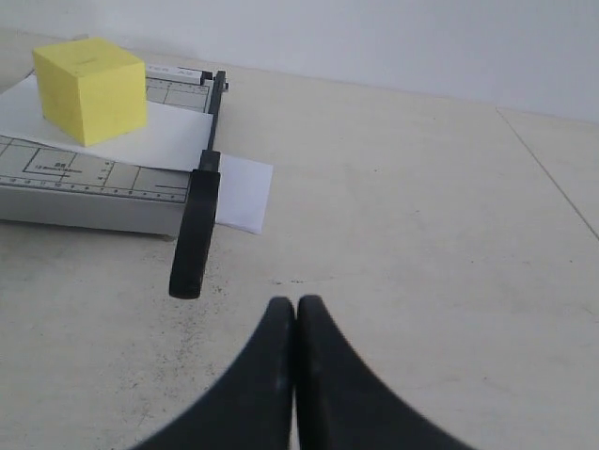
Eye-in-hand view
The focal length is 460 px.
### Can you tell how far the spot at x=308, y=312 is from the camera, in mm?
106 mm

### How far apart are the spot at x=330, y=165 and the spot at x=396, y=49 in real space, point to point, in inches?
10.0 in

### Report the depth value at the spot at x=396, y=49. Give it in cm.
64.1 cm

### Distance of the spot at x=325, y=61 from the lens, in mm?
650 mm

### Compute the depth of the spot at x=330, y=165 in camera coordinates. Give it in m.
0.494 m

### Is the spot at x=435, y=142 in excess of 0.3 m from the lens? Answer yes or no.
Yes

